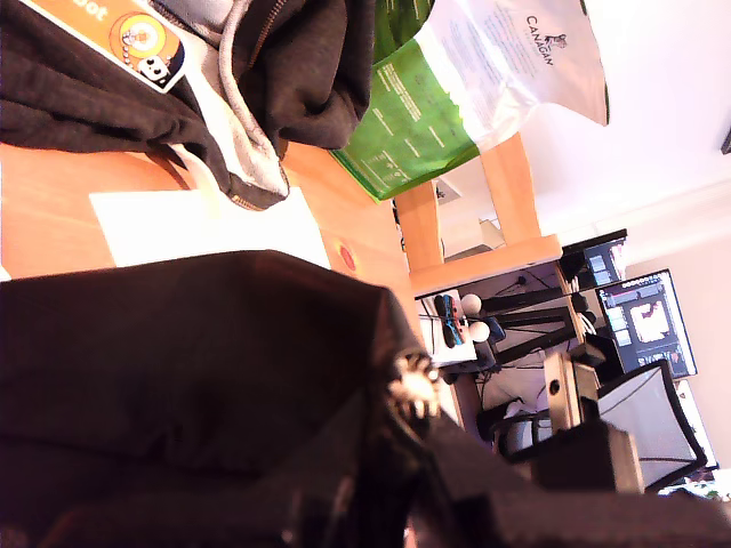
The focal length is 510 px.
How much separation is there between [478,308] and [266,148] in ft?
6.113

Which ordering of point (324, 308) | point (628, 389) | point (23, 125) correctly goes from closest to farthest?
point (324, 308) → point (23, 125) → point (628, 389)

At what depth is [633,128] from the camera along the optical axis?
5.405ft

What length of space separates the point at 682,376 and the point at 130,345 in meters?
3.184

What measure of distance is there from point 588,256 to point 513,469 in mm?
3008

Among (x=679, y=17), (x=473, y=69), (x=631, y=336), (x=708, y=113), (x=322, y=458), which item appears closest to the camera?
(x=322, y=458)

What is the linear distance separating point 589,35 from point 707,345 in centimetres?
297.2

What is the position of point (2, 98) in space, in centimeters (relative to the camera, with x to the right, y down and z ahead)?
(-15.1, -7.4, 21.0)

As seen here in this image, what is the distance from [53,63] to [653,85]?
1.615 meters

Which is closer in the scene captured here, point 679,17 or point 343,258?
point 343,258

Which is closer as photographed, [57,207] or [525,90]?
[57,207]

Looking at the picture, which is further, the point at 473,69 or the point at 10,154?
the point at 473,69

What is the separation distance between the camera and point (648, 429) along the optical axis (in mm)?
2005

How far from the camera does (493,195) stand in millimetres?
701

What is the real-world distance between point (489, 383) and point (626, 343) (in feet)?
2.628

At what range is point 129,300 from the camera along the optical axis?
19.2cm

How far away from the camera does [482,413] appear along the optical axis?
3.125m

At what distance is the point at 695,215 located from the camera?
8.509 ft

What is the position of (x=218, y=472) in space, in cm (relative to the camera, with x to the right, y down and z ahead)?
(-5.5, 6.8, 18.4)

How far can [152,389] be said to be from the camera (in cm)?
19.0

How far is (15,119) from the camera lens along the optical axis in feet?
0.695

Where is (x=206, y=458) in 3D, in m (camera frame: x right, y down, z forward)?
(-0.060, 0.064, 0.185)

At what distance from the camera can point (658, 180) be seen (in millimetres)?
2096
